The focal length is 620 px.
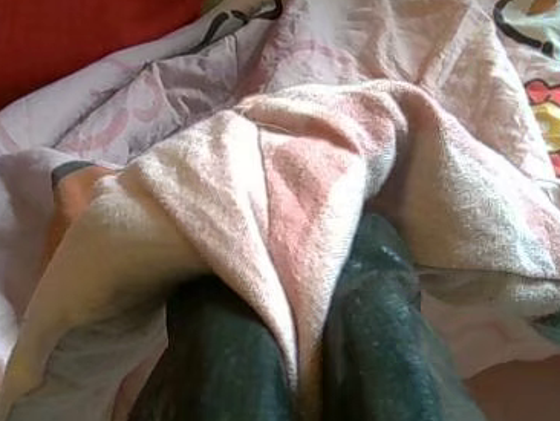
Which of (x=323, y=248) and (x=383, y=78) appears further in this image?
(x=383, y=78)

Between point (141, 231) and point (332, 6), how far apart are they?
23.36 inches

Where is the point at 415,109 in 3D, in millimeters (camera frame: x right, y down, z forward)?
(23, -17, 106)

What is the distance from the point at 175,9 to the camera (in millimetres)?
630

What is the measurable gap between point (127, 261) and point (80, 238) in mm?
11

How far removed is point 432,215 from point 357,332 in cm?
4.2

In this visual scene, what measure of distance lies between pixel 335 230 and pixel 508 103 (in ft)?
1.693

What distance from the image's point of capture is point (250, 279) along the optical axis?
66 millimetres

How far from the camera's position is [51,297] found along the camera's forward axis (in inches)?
3.39

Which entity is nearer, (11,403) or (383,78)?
(11,403)

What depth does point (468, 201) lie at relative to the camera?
10.1 cm

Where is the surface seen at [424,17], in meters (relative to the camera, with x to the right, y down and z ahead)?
(0.146, -0.195, 0.647)

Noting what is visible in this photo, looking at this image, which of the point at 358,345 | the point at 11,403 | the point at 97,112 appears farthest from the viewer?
the point at 97,112

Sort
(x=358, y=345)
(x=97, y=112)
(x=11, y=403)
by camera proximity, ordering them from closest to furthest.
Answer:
(x=358, y=345) → (x=11, y=403) → (x=97, y=112)

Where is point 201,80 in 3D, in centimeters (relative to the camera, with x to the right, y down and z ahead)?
(-7.3, -11.7, 56.9)

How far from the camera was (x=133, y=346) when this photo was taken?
0.088 meters

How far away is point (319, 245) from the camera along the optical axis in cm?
7.4

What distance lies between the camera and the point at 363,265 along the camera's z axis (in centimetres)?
7.8

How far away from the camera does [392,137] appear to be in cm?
10.0

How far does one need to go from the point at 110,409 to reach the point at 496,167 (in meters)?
0.080

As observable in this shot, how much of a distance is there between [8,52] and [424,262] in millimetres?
445

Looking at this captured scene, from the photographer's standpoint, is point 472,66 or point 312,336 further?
point 472,66

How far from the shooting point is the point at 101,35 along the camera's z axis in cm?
54.4
